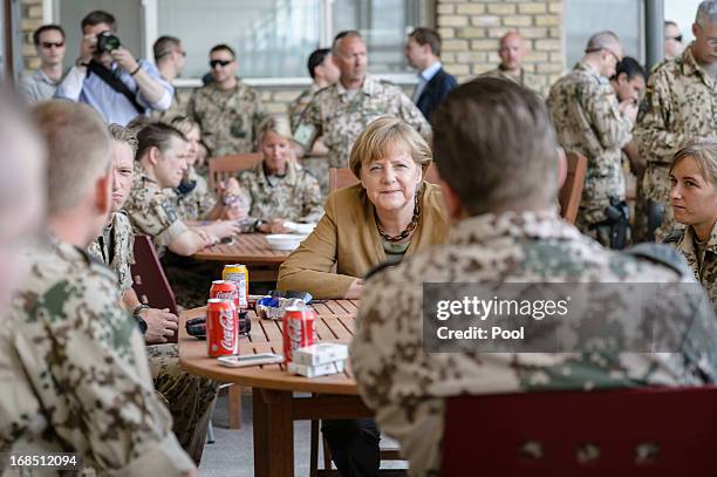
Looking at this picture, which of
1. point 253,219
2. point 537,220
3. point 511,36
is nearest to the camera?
point 537,220

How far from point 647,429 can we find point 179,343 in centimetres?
148

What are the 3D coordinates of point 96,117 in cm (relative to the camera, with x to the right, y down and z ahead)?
(-44, -20, 199)

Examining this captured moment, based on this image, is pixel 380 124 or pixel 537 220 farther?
pixel 380 124

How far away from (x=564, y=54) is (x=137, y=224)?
690 cm

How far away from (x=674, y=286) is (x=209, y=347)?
120 centimetres

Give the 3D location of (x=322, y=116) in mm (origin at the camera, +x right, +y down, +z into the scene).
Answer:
(-223, -760, 7422)

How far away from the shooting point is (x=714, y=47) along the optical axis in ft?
18.6

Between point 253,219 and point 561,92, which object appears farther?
point 561,92

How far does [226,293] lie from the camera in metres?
3.11

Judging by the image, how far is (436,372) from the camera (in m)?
1.75

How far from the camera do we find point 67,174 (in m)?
1.90

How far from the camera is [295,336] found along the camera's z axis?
2549 millimetres

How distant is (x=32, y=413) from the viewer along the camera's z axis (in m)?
1.88

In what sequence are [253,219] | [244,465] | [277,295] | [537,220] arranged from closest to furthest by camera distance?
[537,220] < [277,295] < [244,465] < [253,219]

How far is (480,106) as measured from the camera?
6.06 feet

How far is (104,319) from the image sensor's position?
184cm

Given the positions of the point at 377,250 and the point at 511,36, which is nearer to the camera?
the point at 377,250

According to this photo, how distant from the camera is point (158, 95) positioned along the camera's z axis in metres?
6.84

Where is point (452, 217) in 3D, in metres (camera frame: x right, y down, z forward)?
(0.15, -0.03, 1.88)

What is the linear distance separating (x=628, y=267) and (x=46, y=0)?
9766 mm

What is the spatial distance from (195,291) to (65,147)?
140 inches

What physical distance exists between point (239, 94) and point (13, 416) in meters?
7.21
